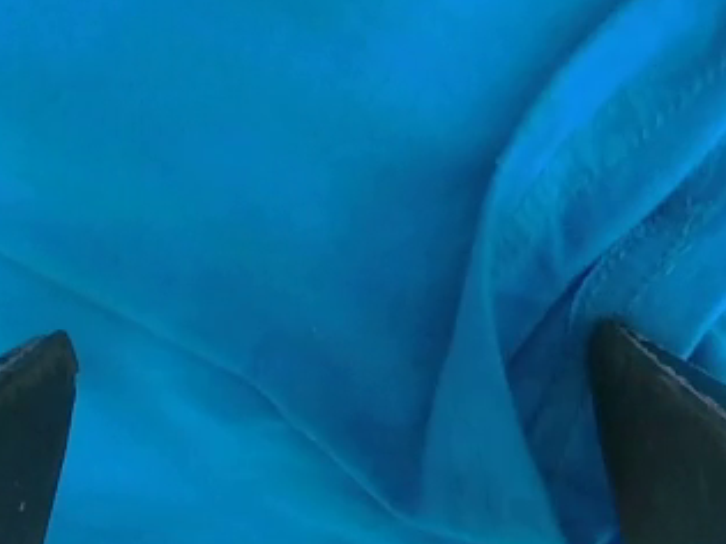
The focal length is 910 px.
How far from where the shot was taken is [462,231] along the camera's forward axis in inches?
5.84

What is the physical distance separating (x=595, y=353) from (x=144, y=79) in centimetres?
8.6

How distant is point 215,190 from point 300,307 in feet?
0.08

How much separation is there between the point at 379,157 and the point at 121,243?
0.05 metres

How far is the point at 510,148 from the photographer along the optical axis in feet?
0.44

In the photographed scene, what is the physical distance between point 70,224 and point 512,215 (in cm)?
7.3

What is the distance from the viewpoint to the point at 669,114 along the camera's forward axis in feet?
0.42

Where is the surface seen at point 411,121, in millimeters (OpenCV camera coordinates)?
(8, -24, 144)

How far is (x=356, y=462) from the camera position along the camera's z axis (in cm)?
16.0

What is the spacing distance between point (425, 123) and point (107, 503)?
3.67 inches

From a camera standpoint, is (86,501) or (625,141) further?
(86,501)

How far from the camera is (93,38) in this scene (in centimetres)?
14.5

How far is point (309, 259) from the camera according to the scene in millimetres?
153

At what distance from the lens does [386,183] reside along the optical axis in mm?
148

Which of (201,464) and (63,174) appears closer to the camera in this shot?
(63,174)

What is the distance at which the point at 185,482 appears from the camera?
0.557ft

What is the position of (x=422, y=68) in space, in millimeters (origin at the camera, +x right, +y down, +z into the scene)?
(9, -32, 141)

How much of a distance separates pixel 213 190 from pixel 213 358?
3.0cm

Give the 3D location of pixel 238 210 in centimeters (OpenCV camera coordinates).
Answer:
(-2.1, -1.0, 15.2)

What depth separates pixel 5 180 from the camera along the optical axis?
147mm
